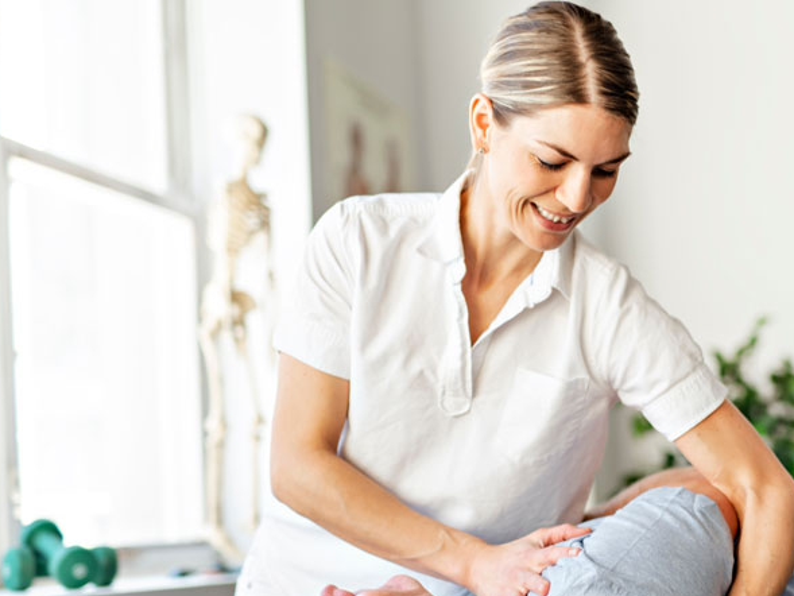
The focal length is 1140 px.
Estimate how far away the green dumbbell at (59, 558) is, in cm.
227.5
